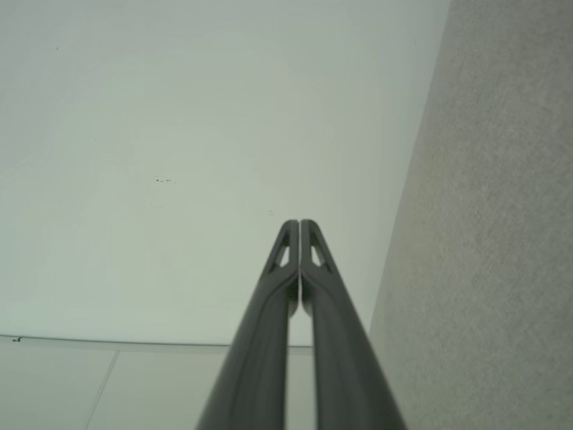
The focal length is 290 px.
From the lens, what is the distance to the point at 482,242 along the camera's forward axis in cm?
20.6

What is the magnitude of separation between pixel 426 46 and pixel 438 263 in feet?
1.320

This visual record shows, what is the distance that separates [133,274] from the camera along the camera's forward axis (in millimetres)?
839

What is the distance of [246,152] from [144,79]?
230 millimetres

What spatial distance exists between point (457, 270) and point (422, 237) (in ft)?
0.274

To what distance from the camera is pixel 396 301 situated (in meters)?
0.425

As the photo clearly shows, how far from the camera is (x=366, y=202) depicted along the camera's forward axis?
0.674 metres

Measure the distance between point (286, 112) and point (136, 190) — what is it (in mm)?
395

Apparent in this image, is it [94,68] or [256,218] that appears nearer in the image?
[94,68]

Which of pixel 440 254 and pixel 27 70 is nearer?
pixel 440 254

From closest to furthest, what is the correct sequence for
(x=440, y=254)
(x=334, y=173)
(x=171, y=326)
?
(x=440, y=254) < (x=334, y=173) < (x=171, y=326)

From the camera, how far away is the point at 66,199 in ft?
2.293

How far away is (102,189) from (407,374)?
2.340ft

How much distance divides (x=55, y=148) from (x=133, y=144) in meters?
0.177

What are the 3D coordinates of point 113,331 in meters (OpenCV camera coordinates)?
(-0.592, 0.397, 1.002)

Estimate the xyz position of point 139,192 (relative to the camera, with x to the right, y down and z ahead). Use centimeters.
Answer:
(-34.1, -5.4, 68.4)

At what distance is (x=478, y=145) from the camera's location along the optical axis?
0.687 feet

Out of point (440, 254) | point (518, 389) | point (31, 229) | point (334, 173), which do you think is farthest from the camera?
point (31, 229)

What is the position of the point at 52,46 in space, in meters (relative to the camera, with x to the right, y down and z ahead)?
(-0.423, -0.303, 0.514)

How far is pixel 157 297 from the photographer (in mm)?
895

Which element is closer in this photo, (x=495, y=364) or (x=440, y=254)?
(x=495, y=364)

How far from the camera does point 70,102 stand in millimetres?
571

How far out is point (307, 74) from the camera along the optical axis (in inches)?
20.47
